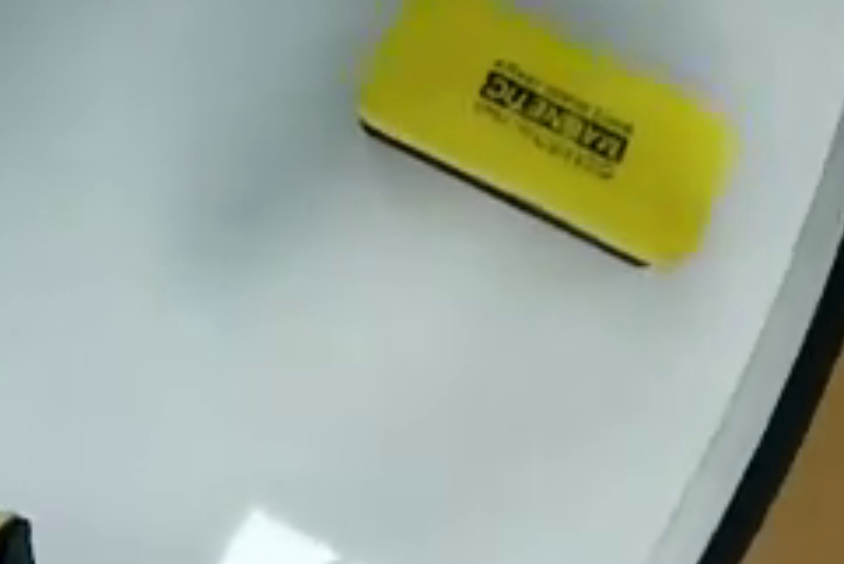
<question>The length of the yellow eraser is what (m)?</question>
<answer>0.109m</answer>
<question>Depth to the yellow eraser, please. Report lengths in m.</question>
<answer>0.210m</answer>
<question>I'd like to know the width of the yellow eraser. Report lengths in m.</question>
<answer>0.051m</answer>
